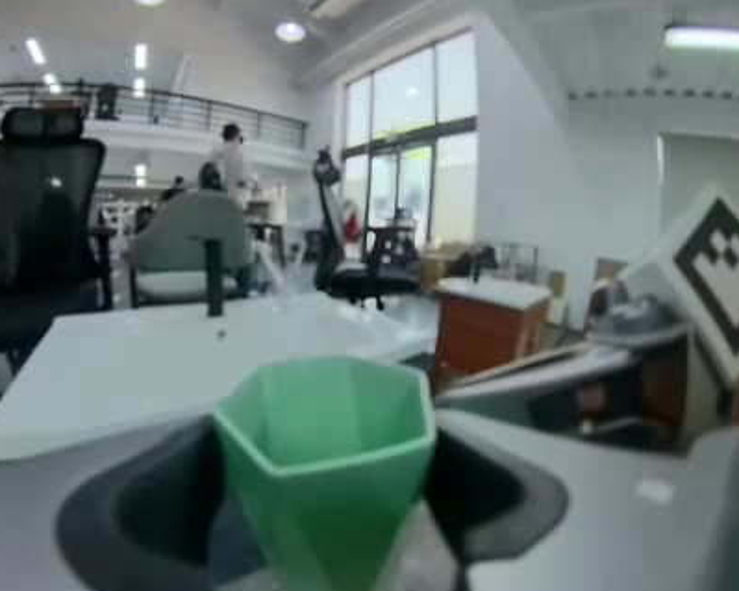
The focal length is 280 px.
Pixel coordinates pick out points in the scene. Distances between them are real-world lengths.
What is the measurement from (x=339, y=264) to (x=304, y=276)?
2.843 meters

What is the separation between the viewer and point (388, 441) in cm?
12.4

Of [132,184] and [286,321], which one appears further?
[132,184]

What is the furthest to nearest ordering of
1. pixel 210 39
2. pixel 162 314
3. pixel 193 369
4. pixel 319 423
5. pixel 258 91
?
pixel 258 91, pixel 210 39, pixel 162 314, pixel 193 369, pixel 319 423

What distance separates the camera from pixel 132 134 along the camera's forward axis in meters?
3.642

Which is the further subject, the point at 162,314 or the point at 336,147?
the point at 336,147

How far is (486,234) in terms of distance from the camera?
3995 mm

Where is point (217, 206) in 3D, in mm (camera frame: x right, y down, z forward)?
(-494, -294, 802)

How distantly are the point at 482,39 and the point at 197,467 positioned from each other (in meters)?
5.496

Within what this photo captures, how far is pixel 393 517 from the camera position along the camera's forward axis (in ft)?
0.295

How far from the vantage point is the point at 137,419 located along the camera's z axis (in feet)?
0.755

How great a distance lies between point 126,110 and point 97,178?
18.366 ft

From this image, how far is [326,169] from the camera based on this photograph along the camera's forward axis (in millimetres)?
1451

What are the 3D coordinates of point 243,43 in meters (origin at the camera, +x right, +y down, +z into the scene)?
(-2.601, -5.689, 4.438)

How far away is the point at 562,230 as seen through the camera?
3283mm

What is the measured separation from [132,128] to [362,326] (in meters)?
6.240

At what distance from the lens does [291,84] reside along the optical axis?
5.804m
